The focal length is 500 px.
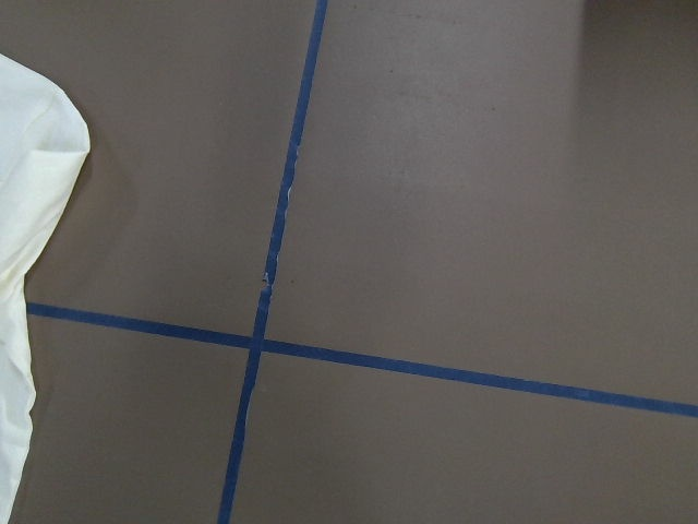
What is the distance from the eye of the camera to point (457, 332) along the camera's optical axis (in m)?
0.432

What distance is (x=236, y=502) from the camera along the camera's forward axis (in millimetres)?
407

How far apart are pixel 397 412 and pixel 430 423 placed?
0.029 m

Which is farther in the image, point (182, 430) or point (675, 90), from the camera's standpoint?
point (675, 90)

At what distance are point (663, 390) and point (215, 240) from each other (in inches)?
15.97

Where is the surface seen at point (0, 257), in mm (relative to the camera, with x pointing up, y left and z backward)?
(3, 277, -398)

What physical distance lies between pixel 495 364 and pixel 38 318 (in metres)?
0.389

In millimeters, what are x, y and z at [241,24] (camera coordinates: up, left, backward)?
(220, 102, -471)

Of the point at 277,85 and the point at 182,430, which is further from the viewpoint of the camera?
the point at 277,85

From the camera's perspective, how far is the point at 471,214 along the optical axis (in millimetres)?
448

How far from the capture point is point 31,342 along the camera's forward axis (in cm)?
42.3

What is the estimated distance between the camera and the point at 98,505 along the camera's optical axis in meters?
0.405

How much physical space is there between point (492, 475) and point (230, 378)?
231mm

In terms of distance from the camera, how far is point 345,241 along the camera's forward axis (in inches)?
17.39

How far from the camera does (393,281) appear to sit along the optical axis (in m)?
0.438

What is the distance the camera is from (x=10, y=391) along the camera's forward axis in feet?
1.363

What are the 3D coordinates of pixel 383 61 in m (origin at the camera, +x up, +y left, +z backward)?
(0.184, -0.031, -0.468)

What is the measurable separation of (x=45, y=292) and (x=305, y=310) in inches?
8.78

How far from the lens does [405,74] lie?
46.7 centimetres

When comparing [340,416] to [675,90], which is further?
[675,90]

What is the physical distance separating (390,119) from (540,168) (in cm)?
14.2
